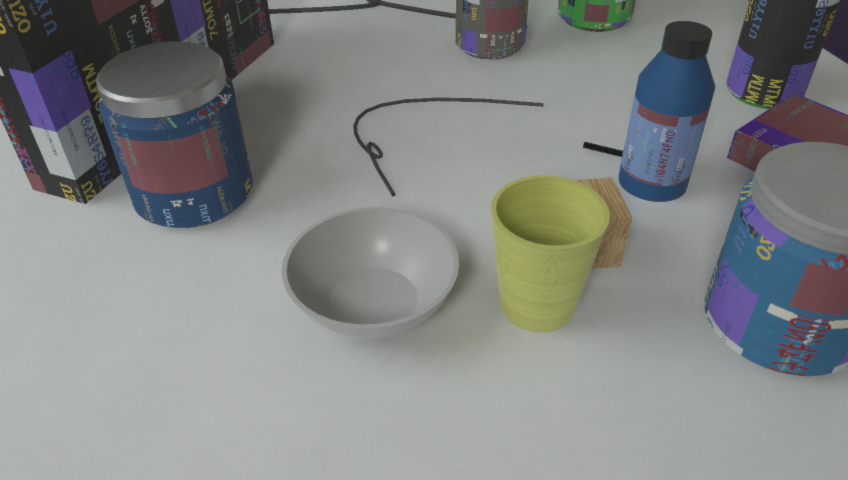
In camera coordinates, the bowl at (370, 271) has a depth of 48 cm.
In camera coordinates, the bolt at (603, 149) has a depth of 58 cm.
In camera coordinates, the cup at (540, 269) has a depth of 40 cm.
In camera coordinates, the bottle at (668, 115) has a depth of 50 cm.
